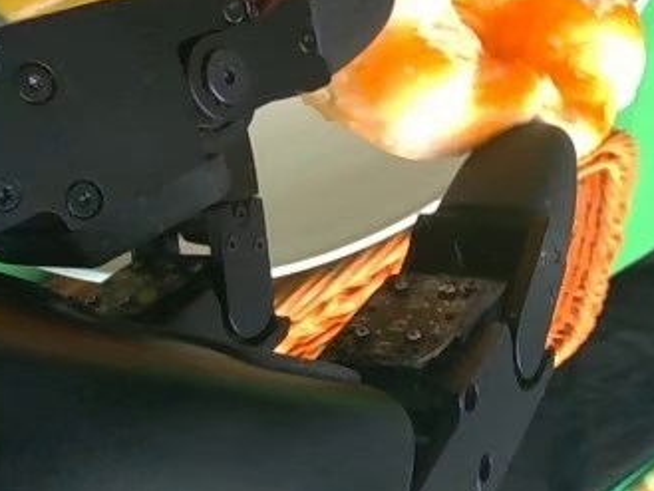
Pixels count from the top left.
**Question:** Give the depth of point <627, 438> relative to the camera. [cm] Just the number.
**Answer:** 84.7

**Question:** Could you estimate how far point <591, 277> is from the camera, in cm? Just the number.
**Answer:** 37.0

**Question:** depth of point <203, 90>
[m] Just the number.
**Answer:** 0.119

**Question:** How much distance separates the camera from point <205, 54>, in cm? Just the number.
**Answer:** 11.8

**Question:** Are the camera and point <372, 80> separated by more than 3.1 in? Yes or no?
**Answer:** Yes

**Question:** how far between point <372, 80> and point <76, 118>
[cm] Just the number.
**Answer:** 7.8

